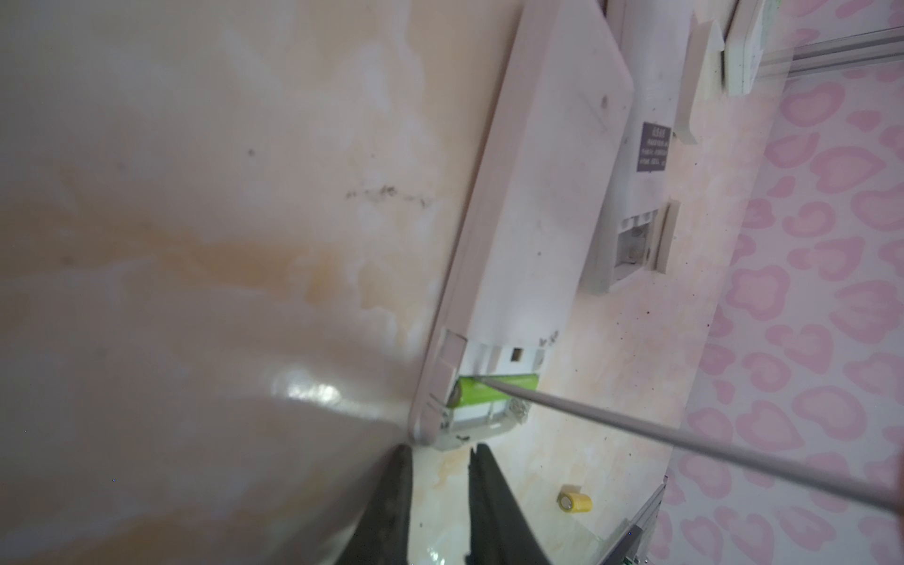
Query: Does the black label appear on the left or right relative to the tool tip? Reply in plain English.
Result: In this image, the black label sits on the gripper's right.
Query: Estimate how much forward motion is left before the fingertips draw level with the green battery. I need it in cm. Reply in plain English.
Result: To be level with the green battery, the gripper must still advance 0.8 cm.
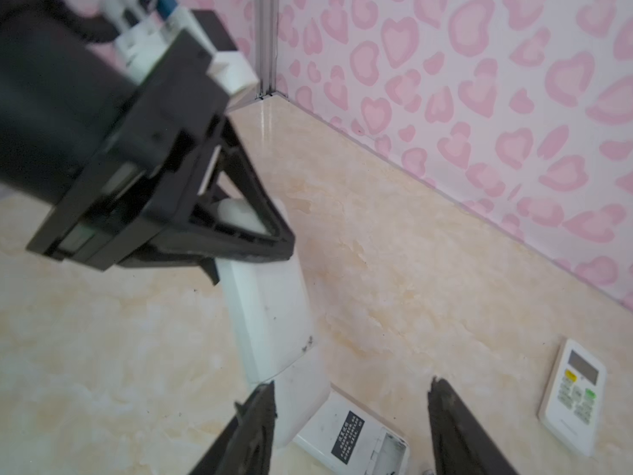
Query: Does the white remote control appear on the left or right relative to the tool tip? Reply in plain English.
Result: In this image, the white remote control sits on the gripper's right.
Query: Estimate how much forward motion is left before the fingertips draw level with the white remote control. I need it in cm. Reply in plain English.
Result: To be level with the white remote control, the gripper must still advance 15.8 cm.
